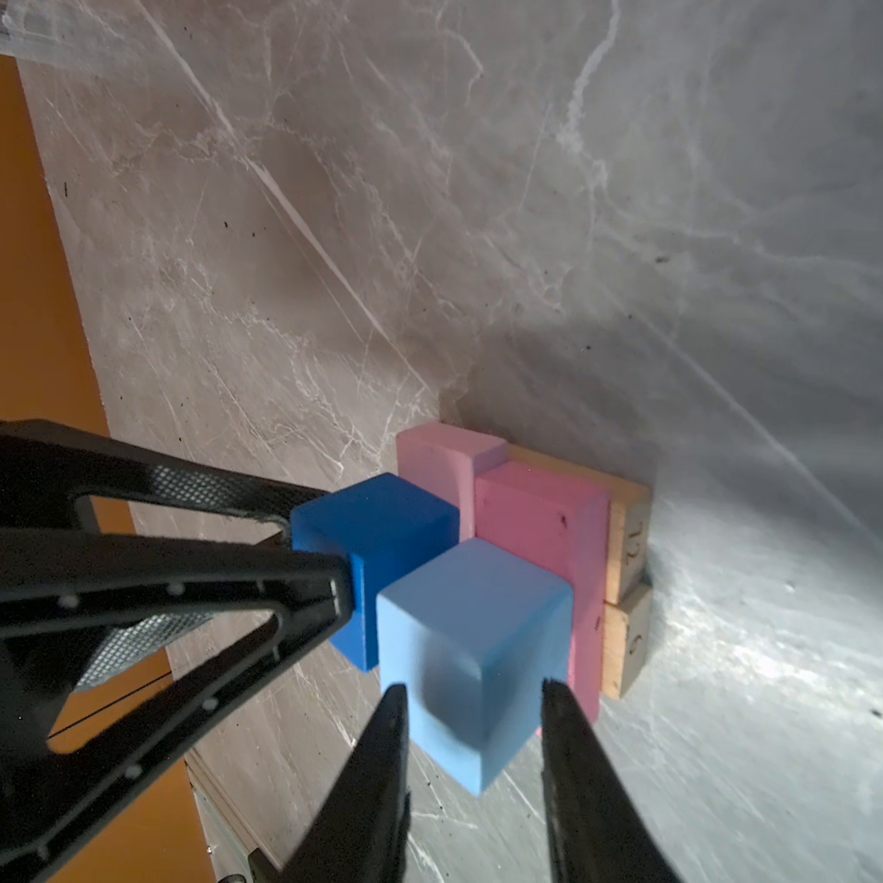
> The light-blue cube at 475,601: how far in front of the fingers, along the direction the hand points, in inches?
about 0.5 inches
